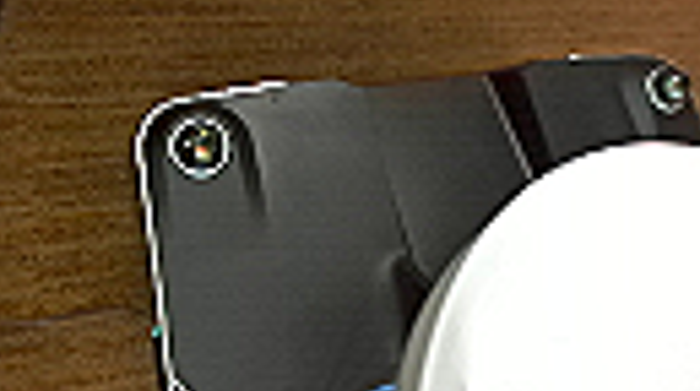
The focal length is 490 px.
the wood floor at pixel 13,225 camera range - 56.6 cm.
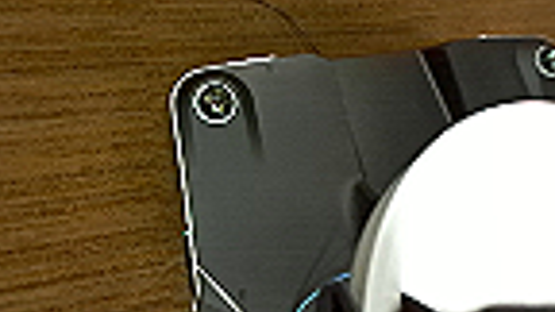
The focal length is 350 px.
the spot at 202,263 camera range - 41.0 cm.
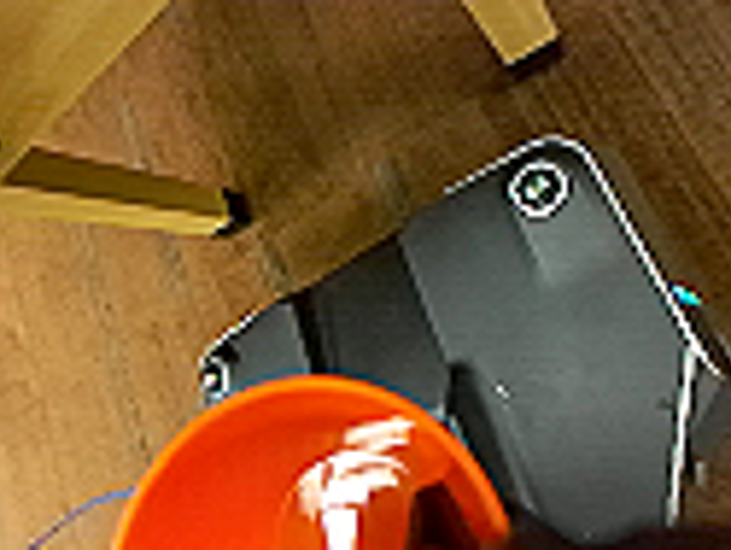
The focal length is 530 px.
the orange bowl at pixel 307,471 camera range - 16.3 cm.
